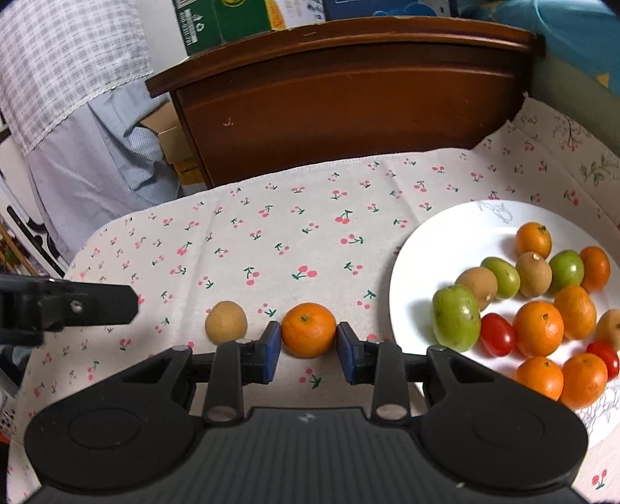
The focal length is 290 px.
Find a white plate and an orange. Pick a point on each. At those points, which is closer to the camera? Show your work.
White plate: at (453, 242), depth ≈ 19.4 cm
Orange: at (309, 326), depth ≈ 14.4 cm
Comparison: 14.4 < 19.4
Answer: orange
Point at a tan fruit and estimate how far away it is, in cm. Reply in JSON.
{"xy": [227, 322], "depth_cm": 16.9}
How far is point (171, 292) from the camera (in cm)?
22.6
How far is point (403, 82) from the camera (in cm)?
26.6
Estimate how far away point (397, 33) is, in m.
0.21
